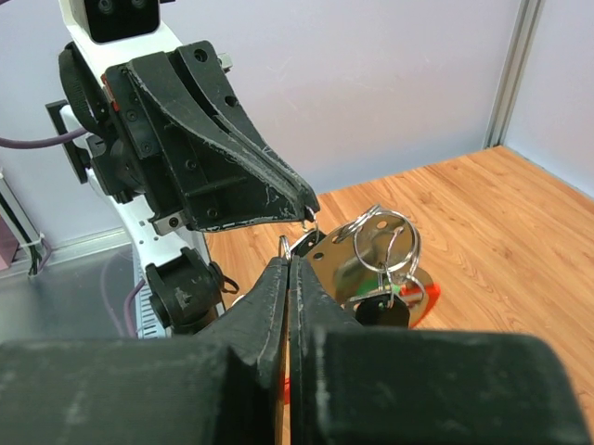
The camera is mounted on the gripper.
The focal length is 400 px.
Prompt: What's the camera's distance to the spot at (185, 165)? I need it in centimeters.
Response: 21.5 cm.

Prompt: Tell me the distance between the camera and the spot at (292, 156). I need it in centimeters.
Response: 80.6 cm.

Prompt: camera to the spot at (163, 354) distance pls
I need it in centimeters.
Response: 3.3 cm.

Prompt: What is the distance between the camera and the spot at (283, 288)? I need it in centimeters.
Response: 11.0 cm.

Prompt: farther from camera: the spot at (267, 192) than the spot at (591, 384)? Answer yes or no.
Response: No.

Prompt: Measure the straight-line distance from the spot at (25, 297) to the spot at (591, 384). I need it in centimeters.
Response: 82.7 cm.

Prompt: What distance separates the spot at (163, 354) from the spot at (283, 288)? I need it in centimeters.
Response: 7.7 cm.

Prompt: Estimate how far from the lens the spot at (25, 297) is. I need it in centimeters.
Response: 64.8 cm.

